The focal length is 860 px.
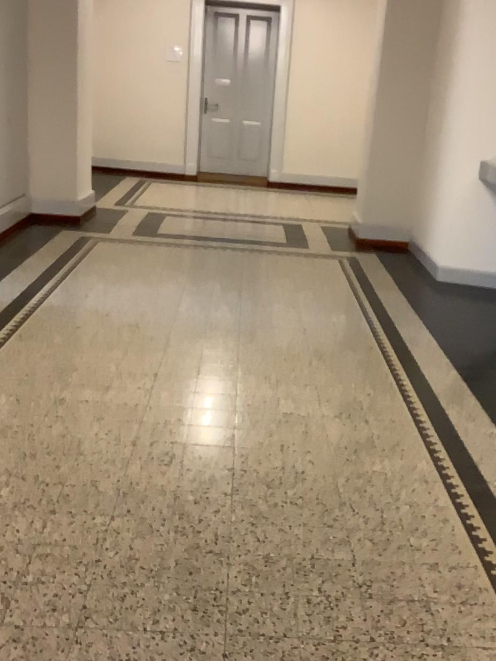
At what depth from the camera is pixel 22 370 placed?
13.6ft

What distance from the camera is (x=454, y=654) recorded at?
2.29 meters

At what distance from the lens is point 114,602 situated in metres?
2.42

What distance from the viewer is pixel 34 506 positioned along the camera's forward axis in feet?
9.52

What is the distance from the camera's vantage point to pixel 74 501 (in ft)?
9.66

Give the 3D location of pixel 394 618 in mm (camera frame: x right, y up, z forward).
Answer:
(421, -827, 2431)

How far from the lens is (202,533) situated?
2811mm

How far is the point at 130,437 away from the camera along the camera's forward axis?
348 centimetres

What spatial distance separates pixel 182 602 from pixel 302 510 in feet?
2.29

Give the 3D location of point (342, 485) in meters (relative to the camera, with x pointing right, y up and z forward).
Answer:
(0.36, -0.59, 3.21)

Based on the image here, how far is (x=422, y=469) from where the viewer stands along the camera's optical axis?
3.38 m

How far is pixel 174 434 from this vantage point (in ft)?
11.6

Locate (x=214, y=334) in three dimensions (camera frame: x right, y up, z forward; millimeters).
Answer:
(-191, -22, 4892)
